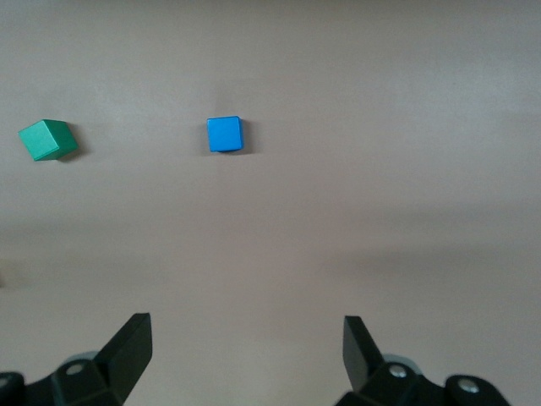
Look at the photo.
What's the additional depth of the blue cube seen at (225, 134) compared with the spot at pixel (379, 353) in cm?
37.4 cm
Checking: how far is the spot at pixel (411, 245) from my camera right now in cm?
57.1 cm
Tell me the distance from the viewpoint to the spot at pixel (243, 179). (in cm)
55.7 cm
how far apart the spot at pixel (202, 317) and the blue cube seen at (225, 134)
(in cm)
34.0 cm
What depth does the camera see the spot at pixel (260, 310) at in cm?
59.9 cm
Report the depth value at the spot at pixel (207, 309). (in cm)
60.1 cm
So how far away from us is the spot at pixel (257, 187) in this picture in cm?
55.9 cm
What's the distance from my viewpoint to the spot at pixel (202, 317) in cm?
60.4 cm
